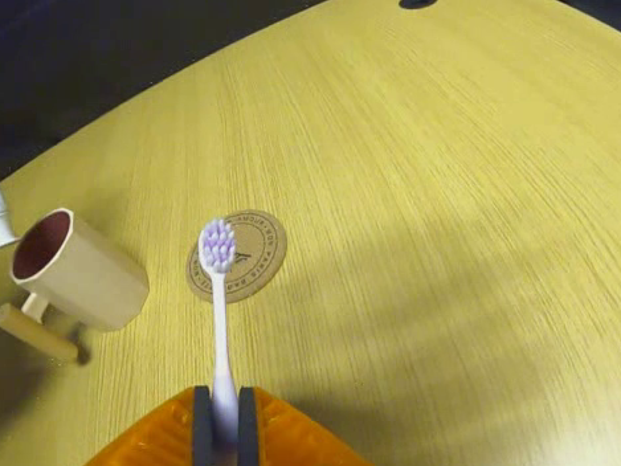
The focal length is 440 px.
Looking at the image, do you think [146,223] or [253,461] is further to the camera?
[146,223]

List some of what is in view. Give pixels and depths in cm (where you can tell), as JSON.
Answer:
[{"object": "toothbrush", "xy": [219, 311]}, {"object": "tan cup", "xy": [78, 268], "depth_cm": 26.6}, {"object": "round coaster", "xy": [246, 256], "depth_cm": 31.1}]

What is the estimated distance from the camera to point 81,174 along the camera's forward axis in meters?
0.512

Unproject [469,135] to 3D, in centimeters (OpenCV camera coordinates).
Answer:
(12.4, -7.9, 30.0)

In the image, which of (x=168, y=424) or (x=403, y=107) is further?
(x=403, y=107)

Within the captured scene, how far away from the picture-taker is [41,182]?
559mm

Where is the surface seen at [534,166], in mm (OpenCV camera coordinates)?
(157, -48, 261)

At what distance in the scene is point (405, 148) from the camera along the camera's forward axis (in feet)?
1.046

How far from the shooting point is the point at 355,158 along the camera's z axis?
13.15 inches

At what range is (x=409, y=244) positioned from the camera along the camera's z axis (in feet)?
0.871

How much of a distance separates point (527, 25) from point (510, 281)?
1.066ft

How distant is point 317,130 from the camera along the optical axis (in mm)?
378

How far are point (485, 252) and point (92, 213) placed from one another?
414 mm

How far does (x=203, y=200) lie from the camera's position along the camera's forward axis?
0.376 meters

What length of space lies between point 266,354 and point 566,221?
20.6 cm

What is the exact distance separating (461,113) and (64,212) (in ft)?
1.068

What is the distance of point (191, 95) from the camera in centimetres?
52.6

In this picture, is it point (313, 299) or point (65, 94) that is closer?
point (313, 299)
